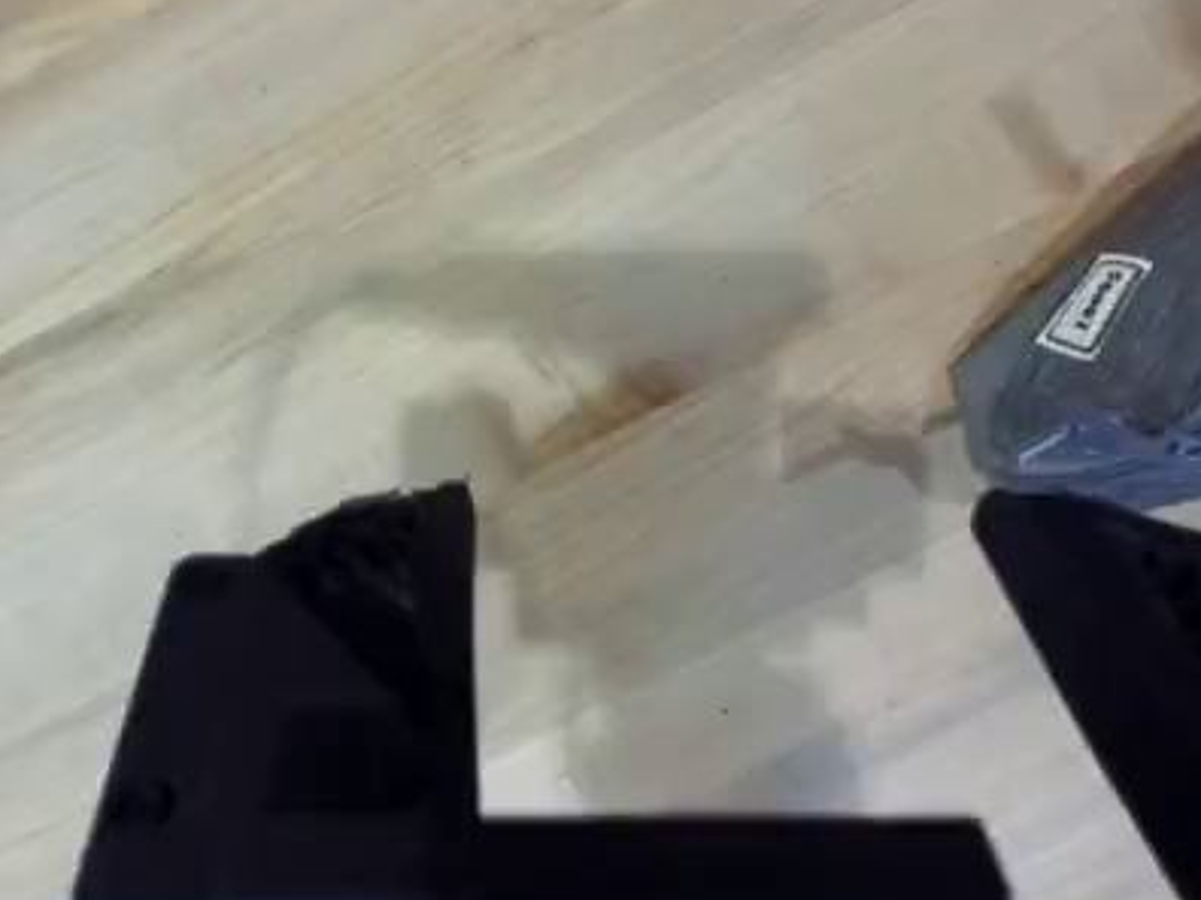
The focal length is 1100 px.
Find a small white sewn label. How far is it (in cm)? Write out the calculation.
Position in the image: (1081, 322)
Opposite edges: (1063, 352), (1125, 255)
Size in the image = √((1125 − 1063)² + (352 − 255)²) = 115 px
True size ≈ 3.7 cm
Distance from the camera = focal length × true size ÷ size in the image = 1100 × 3.7 ÷ 115 = 35.4 cm
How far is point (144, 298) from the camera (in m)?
0.430
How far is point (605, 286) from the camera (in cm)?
41.7
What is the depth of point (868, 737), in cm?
41.5
